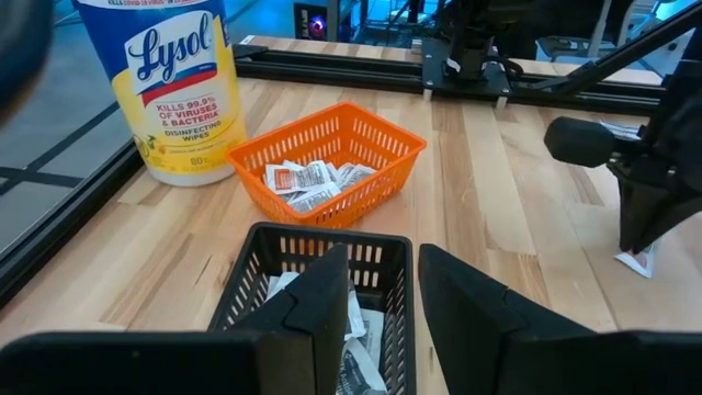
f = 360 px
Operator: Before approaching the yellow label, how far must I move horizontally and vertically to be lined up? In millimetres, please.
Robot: 168 to the left; 42 up
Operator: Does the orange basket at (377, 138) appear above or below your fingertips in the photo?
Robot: above
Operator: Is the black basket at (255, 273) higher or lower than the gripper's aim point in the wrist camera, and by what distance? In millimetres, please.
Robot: 78 down
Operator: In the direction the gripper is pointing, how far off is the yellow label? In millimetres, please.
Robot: 212
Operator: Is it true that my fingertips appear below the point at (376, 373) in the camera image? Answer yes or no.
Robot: no
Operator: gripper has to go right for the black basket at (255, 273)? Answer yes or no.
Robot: no
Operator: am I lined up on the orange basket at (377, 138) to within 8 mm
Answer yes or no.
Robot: no
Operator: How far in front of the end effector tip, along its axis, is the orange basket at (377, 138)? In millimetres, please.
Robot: 281
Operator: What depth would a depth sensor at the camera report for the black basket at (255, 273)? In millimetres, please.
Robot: 249
